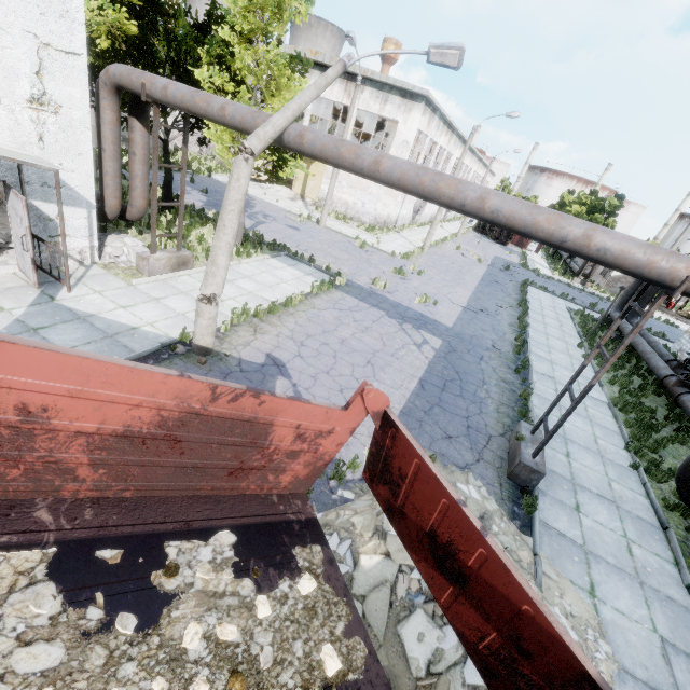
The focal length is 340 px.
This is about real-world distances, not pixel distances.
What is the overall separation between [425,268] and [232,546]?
21.9 meters

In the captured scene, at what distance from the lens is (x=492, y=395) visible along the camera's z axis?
11055 mm

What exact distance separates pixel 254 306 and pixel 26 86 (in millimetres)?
7171

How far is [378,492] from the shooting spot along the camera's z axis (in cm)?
455

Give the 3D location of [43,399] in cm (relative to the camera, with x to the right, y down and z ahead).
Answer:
(-197, 36, 226)

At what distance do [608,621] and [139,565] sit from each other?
23.8 feet

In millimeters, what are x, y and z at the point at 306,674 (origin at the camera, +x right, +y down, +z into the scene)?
(-301, 2590, 2713)

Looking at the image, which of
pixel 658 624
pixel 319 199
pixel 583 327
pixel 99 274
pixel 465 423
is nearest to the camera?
pixel 658 624

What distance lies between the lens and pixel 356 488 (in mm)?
6395

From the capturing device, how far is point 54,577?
7.67ft

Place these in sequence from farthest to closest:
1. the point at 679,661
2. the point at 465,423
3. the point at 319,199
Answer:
the point at 319,199 → the point at 465,423 → the point at 679,661

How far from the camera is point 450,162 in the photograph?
1587 inches

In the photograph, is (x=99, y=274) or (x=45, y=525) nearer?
(x=45, y=525)

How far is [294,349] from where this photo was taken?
991 cm

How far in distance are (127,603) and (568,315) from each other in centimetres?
2755

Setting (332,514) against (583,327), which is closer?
(332,514)

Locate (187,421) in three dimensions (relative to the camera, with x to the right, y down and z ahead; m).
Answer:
(-1.33, 0.64, 2.90)

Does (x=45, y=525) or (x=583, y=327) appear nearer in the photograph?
(x=45, y=525)

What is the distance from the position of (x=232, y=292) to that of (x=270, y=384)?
4.91 m

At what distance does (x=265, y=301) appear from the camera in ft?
39.4

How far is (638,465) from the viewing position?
9703 mm

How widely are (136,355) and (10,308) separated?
127 inches

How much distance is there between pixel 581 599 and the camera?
19.1ft
